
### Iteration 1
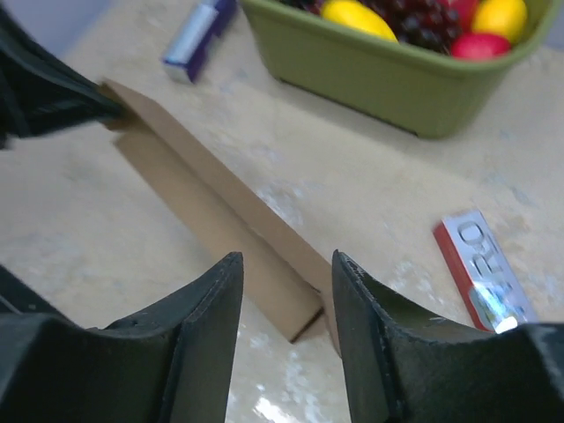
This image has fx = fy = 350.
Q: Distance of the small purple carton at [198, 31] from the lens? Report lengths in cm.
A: roughly 57.8 centimeters

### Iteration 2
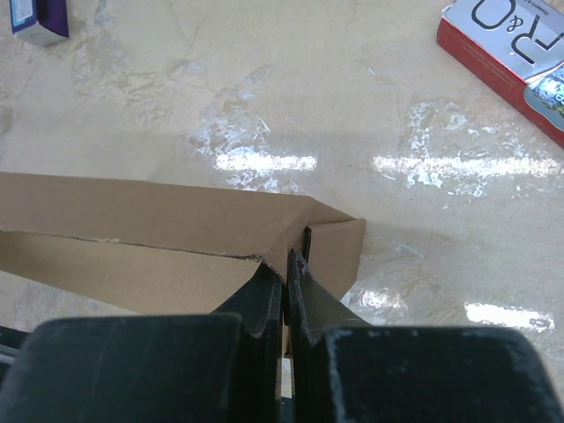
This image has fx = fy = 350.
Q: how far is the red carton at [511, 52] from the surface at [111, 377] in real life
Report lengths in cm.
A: roughly 30.6 centimeters
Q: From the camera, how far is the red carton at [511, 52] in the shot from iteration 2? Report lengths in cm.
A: roughly 24.5 centimeters
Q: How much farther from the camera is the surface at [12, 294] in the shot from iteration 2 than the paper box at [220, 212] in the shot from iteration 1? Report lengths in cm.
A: 19.3 centimeters

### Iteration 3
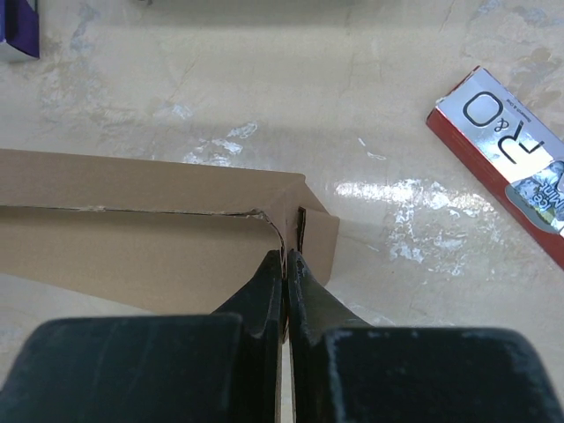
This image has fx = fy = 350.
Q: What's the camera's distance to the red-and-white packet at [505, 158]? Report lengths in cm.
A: roughly 25.9 centimeters
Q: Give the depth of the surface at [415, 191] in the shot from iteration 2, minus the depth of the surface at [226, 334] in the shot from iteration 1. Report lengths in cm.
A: 19.3 centimeters

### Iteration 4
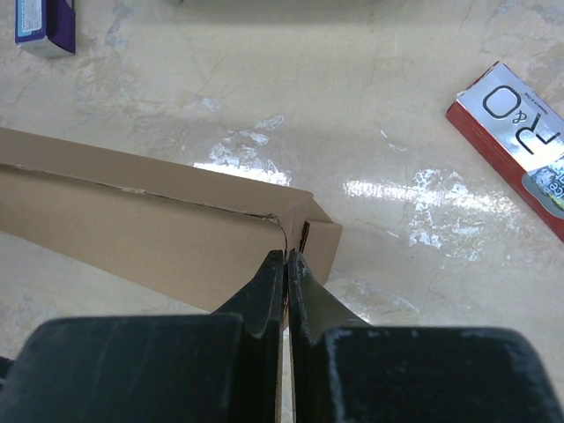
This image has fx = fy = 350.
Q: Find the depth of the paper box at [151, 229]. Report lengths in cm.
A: roughly 19.4 centimeters
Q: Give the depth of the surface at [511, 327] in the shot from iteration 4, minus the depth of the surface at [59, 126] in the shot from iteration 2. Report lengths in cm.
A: -14.6 centimeters
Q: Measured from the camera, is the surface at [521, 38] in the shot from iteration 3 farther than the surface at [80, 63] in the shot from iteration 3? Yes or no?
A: no
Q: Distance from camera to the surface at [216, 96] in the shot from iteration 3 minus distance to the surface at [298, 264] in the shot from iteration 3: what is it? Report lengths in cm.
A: roughly 23.4 centimeters
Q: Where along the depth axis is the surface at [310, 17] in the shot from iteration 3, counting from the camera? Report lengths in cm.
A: roughly 33.8 centimeters
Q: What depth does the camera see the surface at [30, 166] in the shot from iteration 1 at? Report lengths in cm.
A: roughly 57.4 centimeters
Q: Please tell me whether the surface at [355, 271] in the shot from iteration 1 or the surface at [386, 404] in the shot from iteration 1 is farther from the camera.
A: the surface at [355, 271] in the shot from iteration 1
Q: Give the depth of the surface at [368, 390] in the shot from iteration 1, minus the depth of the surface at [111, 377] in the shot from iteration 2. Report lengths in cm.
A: 5.1 centimeters
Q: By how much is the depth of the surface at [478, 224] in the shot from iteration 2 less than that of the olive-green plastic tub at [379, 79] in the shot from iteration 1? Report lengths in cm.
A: 12.6 centimeters
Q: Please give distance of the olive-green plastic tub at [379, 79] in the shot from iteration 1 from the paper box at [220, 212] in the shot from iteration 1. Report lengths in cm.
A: roughly 26.1 centimeters
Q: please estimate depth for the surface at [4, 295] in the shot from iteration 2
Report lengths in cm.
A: roughly 49.8 centimeters
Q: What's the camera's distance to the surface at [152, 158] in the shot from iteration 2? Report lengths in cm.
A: roughly 40.3 centimeters
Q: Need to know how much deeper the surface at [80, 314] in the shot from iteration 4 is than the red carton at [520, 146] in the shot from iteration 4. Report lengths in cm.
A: roughly 14.8 centimeters
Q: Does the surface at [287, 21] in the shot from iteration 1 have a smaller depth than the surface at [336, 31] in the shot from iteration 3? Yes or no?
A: no
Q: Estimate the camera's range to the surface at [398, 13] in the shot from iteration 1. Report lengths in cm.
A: roughly 44.6 centimeters
